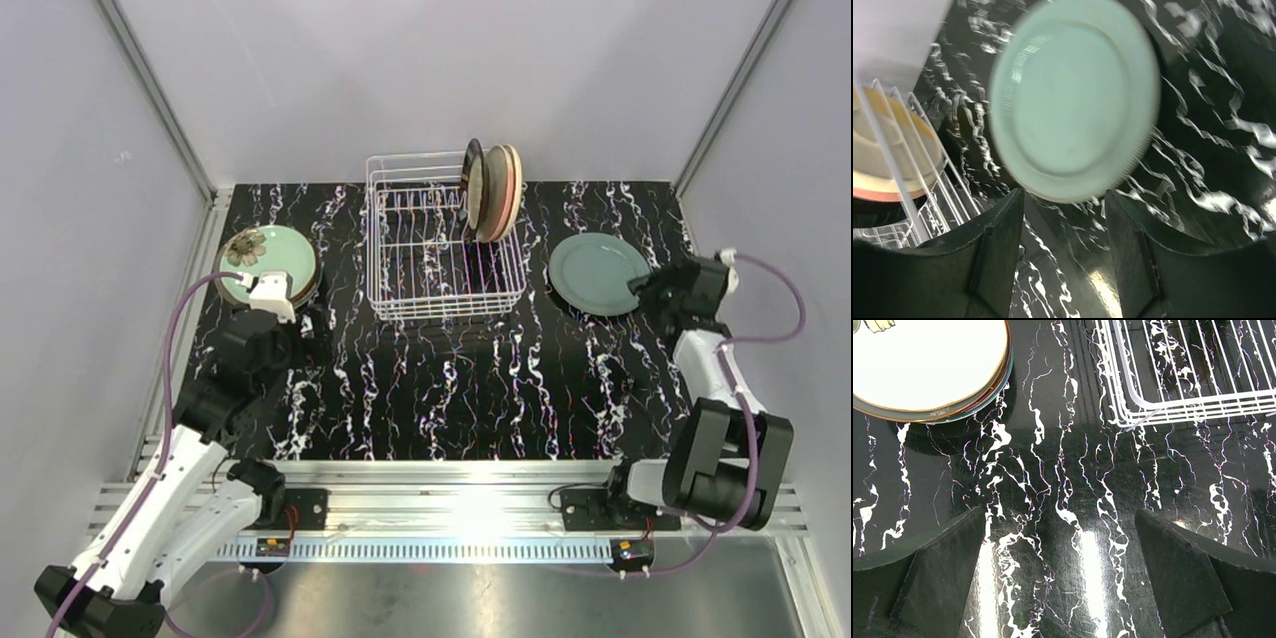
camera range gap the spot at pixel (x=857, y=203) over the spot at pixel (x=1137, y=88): 0.084 m
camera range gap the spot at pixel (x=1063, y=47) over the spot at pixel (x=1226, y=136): 0.081 m
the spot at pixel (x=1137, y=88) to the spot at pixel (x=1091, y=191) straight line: 0.110 m
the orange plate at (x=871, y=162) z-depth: 0.313 m
